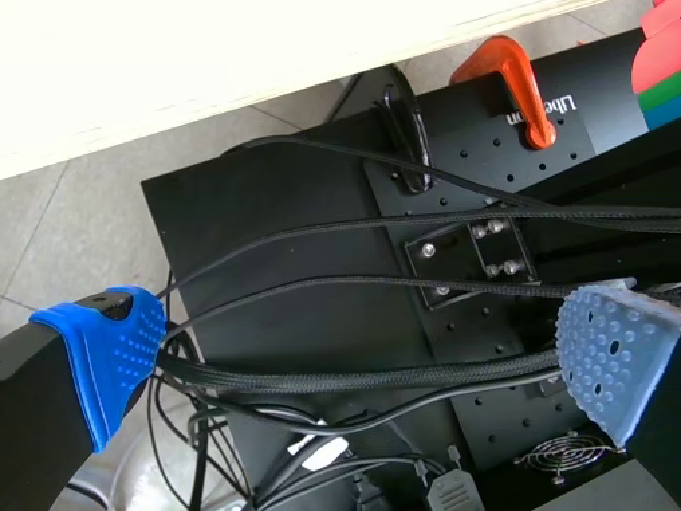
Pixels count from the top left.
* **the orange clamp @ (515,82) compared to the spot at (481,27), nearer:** The spot at (481,27)
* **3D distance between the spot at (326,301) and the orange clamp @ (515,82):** 22.9 cm
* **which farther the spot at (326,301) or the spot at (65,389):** The spot at (326,301)
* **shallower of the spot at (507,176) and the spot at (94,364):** The spot at (94,364)
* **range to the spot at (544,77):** 45.2 cm
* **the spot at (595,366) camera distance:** 10.3 cm
